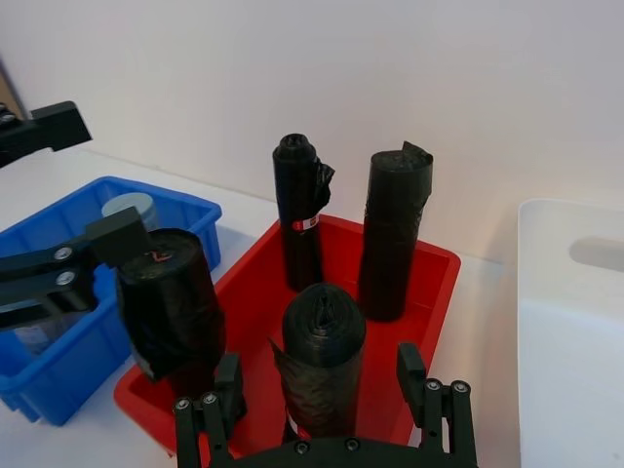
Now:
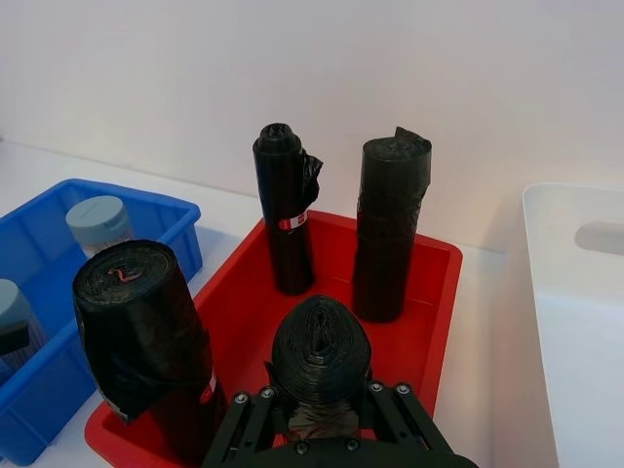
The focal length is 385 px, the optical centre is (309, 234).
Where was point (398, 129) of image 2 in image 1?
[405, 143]
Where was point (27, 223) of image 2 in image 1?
[66, 215]
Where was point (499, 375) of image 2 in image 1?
[488, 374]
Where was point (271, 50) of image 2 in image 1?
[294, 66]
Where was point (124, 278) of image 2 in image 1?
[158, 258]
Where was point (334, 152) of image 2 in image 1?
[346, 162]
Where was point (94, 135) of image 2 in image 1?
[127, 137]
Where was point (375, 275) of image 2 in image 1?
[378, 276]
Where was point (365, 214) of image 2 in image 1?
[370, 220]
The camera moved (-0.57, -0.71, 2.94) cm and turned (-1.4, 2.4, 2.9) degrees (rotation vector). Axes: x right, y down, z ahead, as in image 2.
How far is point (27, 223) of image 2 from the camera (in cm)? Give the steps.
Same point in image 1: (66, 215)
Lens distortion: small
Corrected for the turn = (66, 215) rotated by (1.4, -2.4, -2.9) degrees = (42, 218)
Disparity in x = 42 - 27 = 15 px
Pixels from centre = 42 - 309 = -267 px
Depth = (focal length * move right - pixels from centre * move ahead) / disparity = (385 * (-0.57) - (-267) * 2.94) / 15 = (-219.45 - (-784.98)) / 15 = 565.53 / 15 = 37.7 cm
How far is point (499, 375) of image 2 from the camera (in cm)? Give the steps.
Same point in image 1: (488, 374)
Lens distortion: small
Corrected for the turn = (488, 374) rotated by (1.4, -2.4, -2.9) degrees = (474, 352)
Disparity in x = 474 - 499 = -25 px
Pixels from centre = 474 - 309 = 165 px
Depth = (focal length * move right - pixels from centre * move ahead) / disparity = (385 * (-0.57) - 165 * 2.94) / (-25) = (-219.45 - 485.1) / (-25) = -704.55 / (-25) = 28.2 cm
